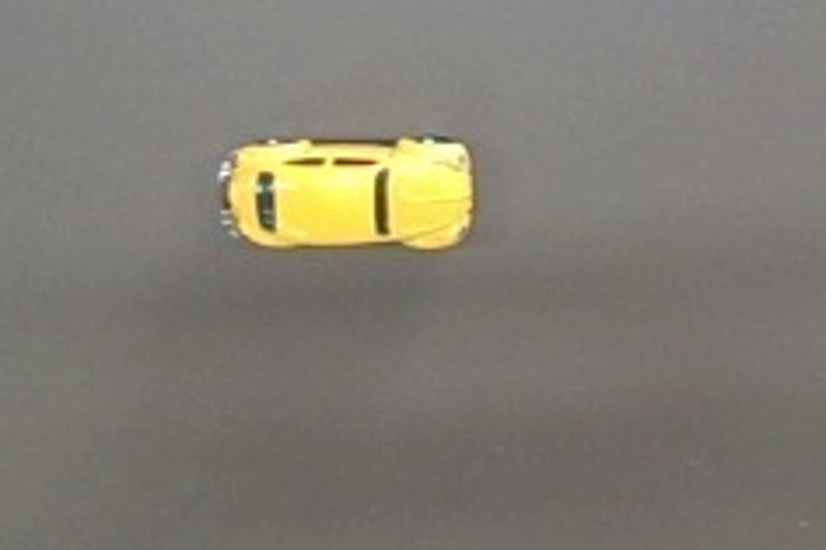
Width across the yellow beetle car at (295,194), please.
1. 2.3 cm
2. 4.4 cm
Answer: 2. 4.4 cm
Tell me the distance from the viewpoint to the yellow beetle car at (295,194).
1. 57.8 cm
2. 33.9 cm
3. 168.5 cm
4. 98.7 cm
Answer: 1. 57.8 cm
